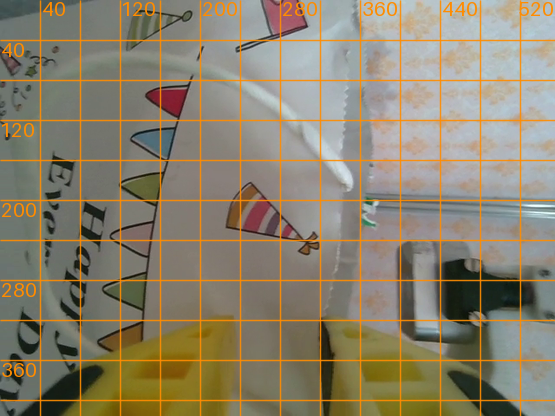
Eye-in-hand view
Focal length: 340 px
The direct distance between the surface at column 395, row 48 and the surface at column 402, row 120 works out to 16.6 cm.
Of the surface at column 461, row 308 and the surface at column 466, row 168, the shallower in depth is the surface at column 461, row 308.
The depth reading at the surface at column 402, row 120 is 66.8 cm.
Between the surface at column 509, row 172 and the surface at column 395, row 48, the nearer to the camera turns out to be the surface at column 395, row 48.
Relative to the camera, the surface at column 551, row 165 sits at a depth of 67.6 cm.
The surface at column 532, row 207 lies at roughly 76.9 cm from the camera.
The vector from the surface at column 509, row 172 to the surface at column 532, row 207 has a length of 12.2 cm.
